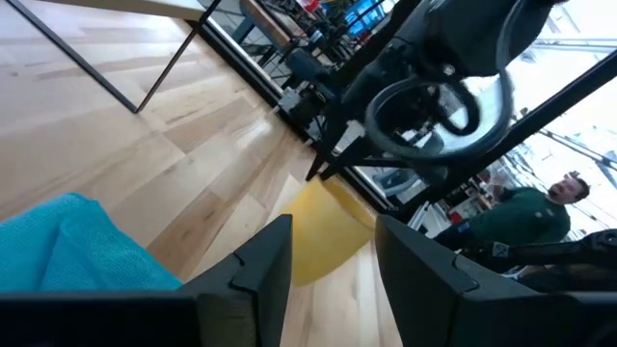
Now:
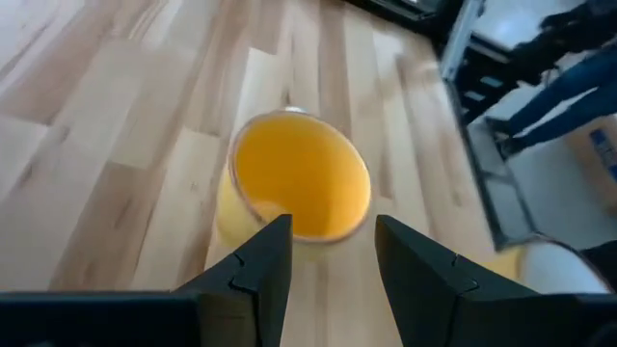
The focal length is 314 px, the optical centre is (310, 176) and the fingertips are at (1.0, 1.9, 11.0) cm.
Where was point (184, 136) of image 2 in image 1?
[247, 198]
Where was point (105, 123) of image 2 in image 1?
[211, 168]
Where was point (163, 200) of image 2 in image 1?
[227, 226]
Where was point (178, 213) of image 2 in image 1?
[234, 236]
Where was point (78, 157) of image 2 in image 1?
[194, 175]
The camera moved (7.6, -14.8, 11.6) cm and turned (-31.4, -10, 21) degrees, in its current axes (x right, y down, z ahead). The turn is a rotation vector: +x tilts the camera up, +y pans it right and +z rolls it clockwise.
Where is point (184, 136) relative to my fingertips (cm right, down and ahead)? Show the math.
Same point in image 1: (247, 198)
Lens distortion: small
Without the rotation = (247, 198) rotated by (31.4, 10, -21) degrees = (278, 33)
Disparity in y = 33 - 136 = -103 px
Pixels from centre = 33 - 176 = -143 px
Depth = (focal length × move down - pixels from centre × move ahead) / disparity = (314 × (-14.8) - (-143) × 11.6) / (-103) = (-4647.2 - (-1658.8)) / (-103) = -2988.4 / (-103) = 29.0 cm
Right of the camera = (x - centre x) × depth / focal length = (184 - 310) × 29.0 / 314 = -11.6 cm
Down from the camera = (y - centre y) × depth / focal length = (136 - 176) × 29.0 / 314 = -3.7 cm
From the fingertips = (right, down, depth) - fingertips = (-11.6, -3.7, 29.0) - (1.0, 1.9, 11.0) = (-12.6, -5.6, 18.0) cm
Between the fingers? no
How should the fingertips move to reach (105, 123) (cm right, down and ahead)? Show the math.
Same point in image 1: (211, 168)
Lens distortion: small
Without the rotation = (211, 168) rotated by (31.4, 10, -21) degrees = (229, 16)
Disparity in x = 229 - 105 = 124 px
Pixels from centre = 229 - 310 = -81 px
Depth = (focal length × move right - pixels from centre × move ahead) / disparity = (314 × 7.6 - (-81) × 11.6) / 124 = (2386.4 - (-939.6)) / 124 = 3326 / 124 = 26.8 cm
Right of the camera ≈ -17.7 cm
Down from the camera ≈ -4.5 cm
From the fingertips = (right, down, depth) - fingertips = (-17.7, -4.5, 26.8) - (1.0, 1.9, 11.0) = (-18.7, -6.4, 15.8) cm
Between the fingers? no
